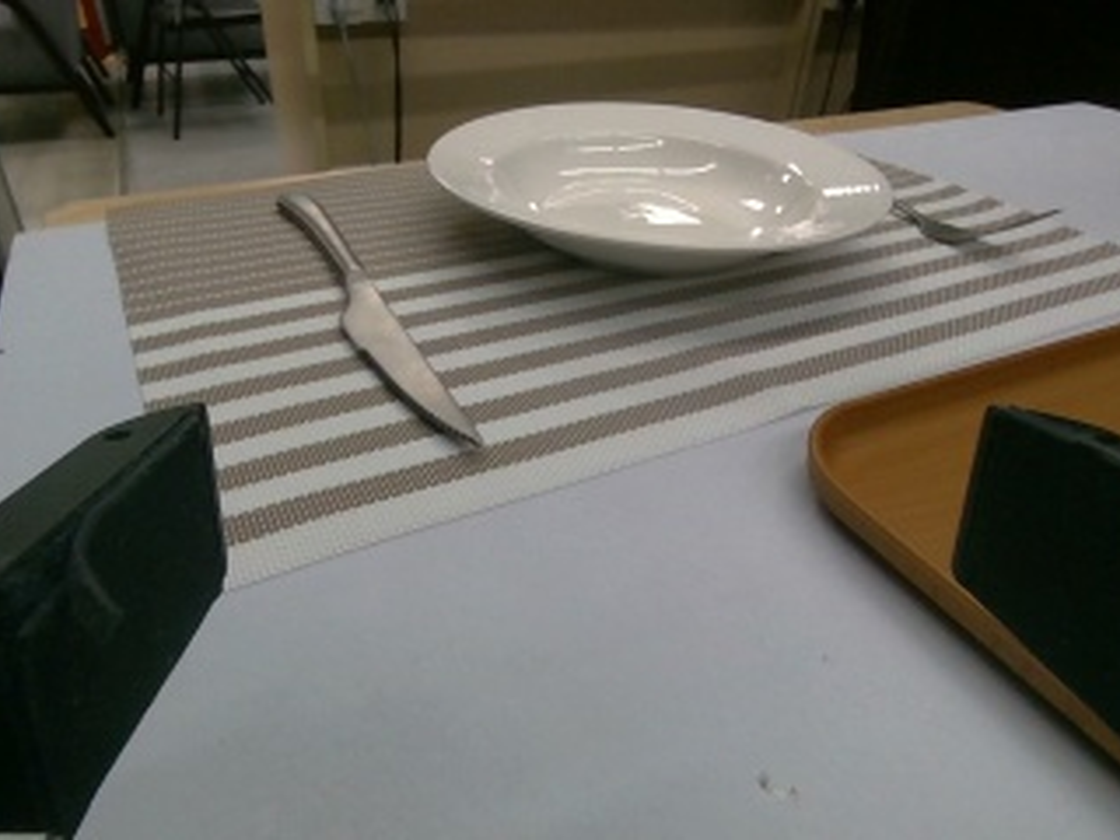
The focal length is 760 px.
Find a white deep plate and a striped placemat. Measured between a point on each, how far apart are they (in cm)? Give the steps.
White deep plate: pixel (659, 187), depth: about 40.6 cm
Striped placemat: pixel (607, 369), depth: about 27.4 cm
Offset in the image plane: about 11.6 cm
Depth offset = 40.6 - 27.4 = 13.2 cm
Distance = sqrt(offset in the image plane^2 + depth offset^2) = sqrt(11.6^2 + 13.2^2) = 17.6 cm
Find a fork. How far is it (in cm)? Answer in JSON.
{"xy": [943, 232], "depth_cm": 38.9}
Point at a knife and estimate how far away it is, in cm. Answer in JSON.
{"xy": [376, 334], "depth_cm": 28.2}
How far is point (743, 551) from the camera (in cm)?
20.2
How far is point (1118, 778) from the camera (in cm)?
15.3
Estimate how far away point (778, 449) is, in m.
0.24
